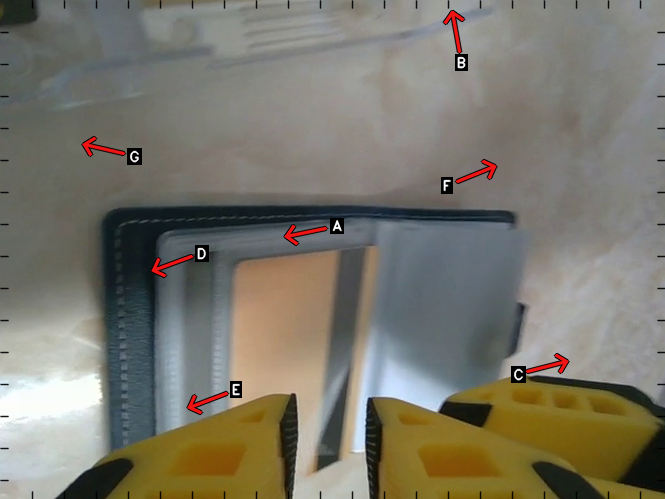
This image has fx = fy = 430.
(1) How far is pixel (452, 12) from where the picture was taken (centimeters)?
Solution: approx. 15.5 cm
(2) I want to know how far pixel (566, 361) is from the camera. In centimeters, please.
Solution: approx. 30.7 cm
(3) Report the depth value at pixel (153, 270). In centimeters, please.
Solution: approx. 10.9 cm
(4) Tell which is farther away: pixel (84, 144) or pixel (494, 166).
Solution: pixel (494, 166)
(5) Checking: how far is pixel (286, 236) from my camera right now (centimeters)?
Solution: approx. 12.7 cm
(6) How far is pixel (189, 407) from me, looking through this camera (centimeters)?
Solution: approx. 11.9 cm
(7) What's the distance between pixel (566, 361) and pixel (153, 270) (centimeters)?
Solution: approx. 30.0 cm
